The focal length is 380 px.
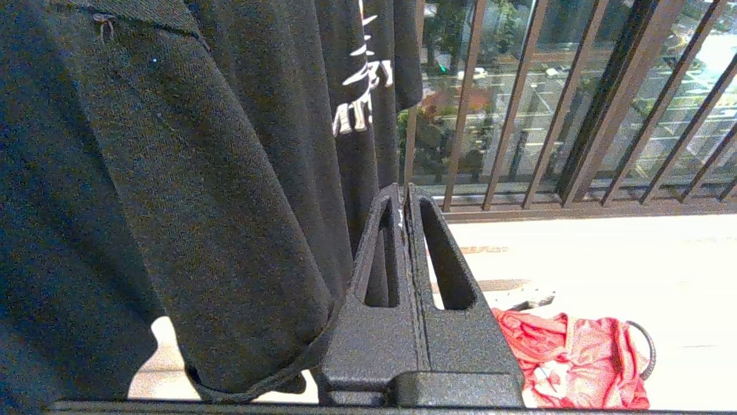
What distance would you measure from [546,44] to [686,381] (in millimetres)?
1086

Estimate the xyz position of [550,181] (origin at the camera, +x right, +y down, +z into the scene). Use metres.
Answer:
(0.568, -0.078, 1.185)

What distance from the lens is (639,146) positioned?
1.05 metres

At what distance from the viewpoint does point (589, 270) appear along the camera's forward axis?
1294 mm

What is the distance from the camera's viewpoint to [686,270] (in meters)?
1.31

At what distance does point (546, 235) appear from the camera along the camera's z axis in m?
1.17

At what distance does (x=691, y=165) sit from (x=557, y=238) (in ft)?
1.46

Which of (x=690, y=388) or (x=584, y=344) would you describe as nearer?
(x=584, y=344)

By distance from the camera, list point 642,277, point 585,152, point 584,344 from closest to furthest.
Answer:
1. point 584,344
2. point 585,152
3. point 642,277

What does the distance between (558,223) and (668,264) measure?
0.46 metres

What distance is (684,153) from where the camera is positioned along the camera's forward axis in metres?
1.09

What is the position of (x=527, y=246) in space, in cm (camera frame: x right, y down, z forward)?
(48.5, 12.2, 115.8)

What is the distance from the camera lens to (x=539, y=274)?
130.1 centimetres

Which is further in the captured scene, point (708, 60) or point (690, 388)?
point (690, 388)

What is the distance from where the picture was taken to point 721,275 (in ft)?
4.40

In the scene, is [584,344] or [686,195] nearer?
[584,344]

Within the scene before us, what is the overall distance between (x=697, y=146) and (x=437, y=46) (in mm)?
835

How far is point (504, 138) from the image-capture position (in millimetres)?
1025

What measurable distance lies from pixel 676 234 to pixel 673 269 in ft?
0.72

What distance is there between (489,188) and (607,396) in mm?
610

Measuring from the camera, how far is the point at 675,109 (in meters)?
0.99

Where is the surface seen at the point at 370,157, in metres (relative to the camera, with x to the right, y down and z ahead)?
(0.001, -0.044, 0.340)

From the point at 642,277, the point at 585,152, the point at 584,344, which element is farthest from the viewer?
the point at 642,277
